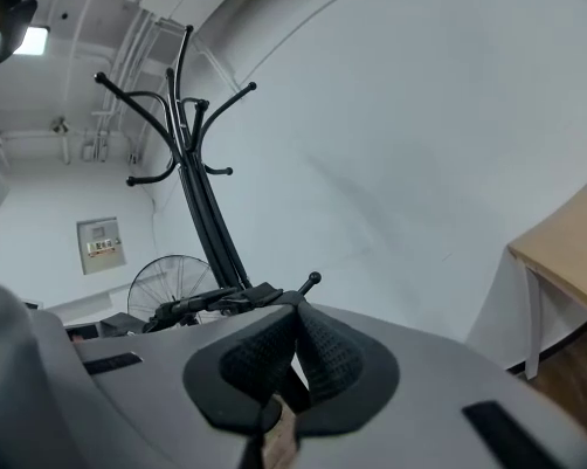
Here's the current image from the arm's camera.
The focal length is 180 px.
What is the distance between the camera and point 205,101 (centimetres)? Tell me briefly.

Point 205,101 lies at roughly 22.5 centimetres from the camera.

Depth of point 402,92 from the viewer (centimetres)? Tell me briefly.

The z-distance from the camera to point 402,92 is 51.8 centimetres.

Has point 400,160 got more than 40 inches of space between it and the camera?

No.

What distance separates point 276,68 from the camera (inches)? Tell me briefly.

Point 276,68 has a depth from the camera of 30.7 inches.

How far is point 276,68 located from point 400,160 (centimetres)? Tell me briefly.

The Euclidean distance from point 276,68 to point 400,160 measures 87.7 centimetres.

